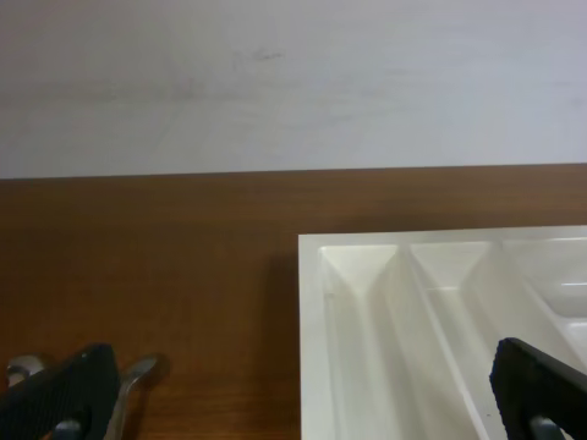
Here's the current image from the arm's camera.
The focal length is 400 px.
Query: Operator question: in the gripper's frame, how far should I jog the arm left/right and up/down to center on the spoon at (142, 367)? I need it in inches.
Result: 4.9 in to the left and 6.1 in down.
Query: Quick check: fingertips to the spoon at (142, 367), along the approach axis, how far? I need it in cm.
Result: 14.6 cm.
